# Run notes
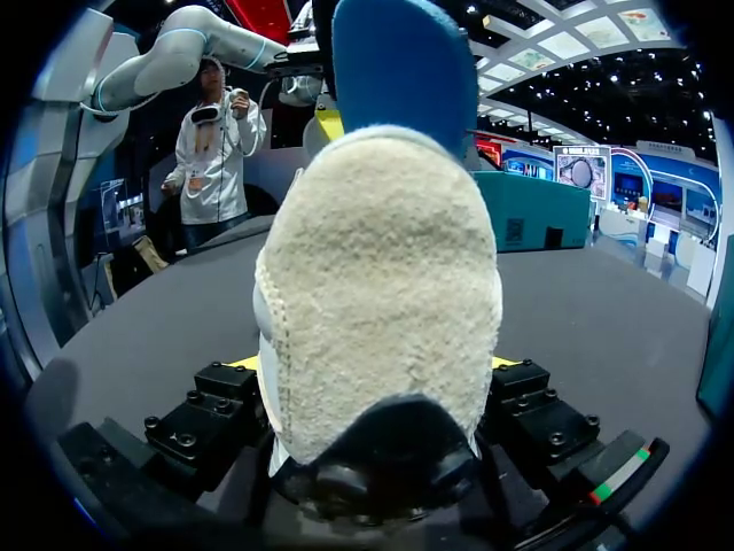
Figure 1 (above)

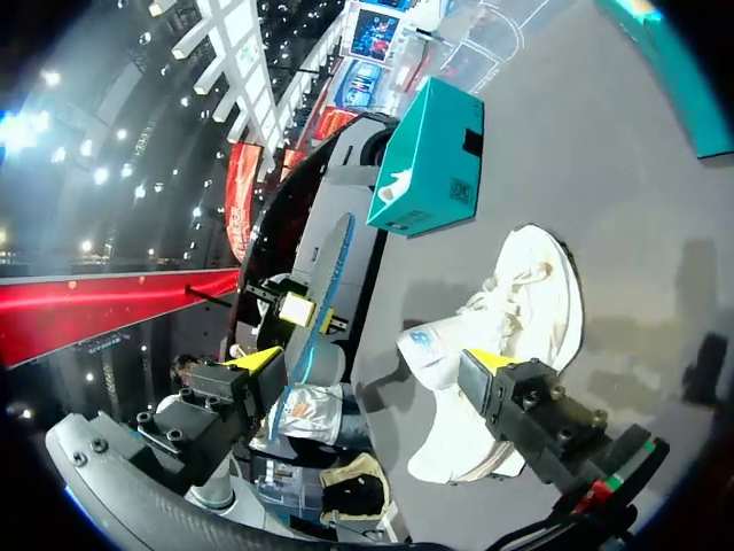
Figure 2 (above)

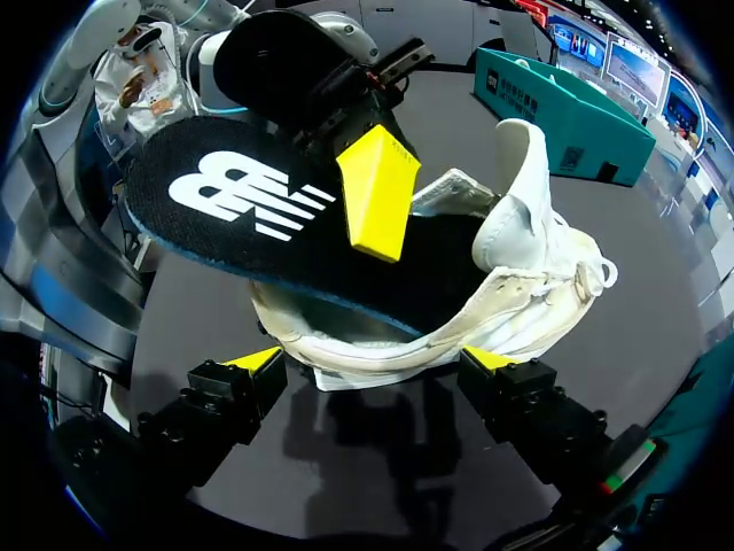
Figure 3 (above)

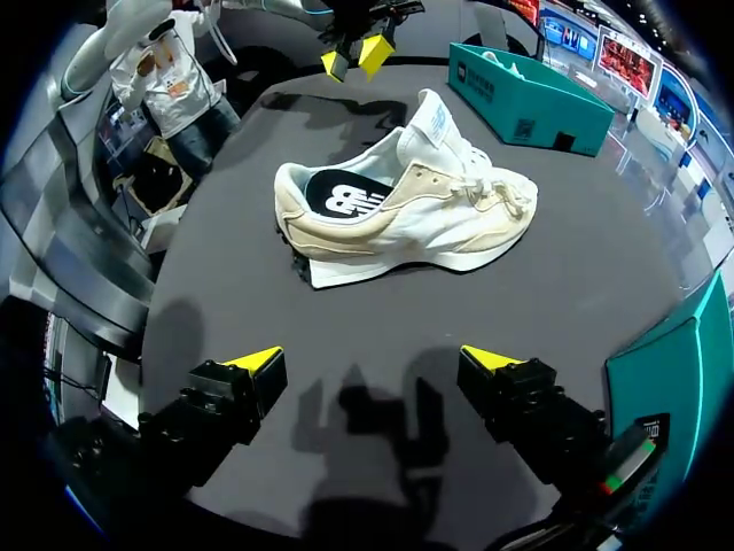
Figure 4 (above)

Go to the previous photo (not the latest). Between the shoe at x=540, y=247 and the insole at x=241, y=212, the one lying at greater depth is the shoe.
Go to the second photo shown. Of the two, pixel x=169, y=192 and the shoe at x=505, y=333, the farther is pixel x=169, y=192.
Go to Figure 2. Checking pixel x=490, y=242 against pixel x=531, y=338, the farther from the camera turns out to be pixel x=490, y=242.
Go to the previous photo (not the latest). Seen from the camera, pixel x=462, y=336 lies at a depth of 0.11 m.
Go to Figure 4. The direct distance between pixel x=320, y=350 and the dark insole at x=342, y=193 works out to 0.15 m.
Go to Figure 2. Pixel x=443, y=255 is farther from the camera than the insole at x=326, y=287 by 0.32 m.
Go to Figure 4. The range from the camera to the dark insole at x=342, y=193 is 0.22 m.
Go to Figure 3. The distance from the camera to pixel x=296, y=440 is 0.15 m.
